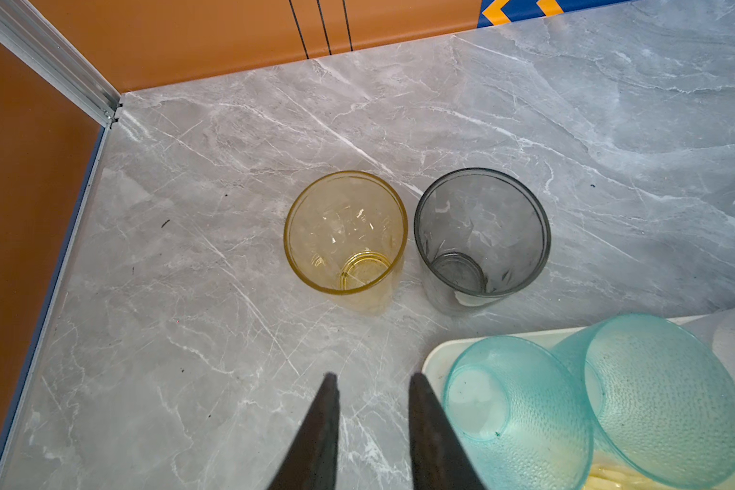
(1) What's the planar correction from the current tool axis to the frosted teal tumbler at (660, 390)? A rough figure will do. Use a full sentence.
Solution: Aligning the claw with the frosted teal tumbler at (660, 390) in gripper coordinates takes 16 centimeters to the right and 7 centimeters down.
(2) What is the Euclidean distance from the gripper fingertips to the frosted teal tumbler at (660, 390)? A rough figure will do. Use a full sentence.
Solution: The frosted teal tumbler at (660, 390) sits 18 centimeters from the gripper's fingertips.
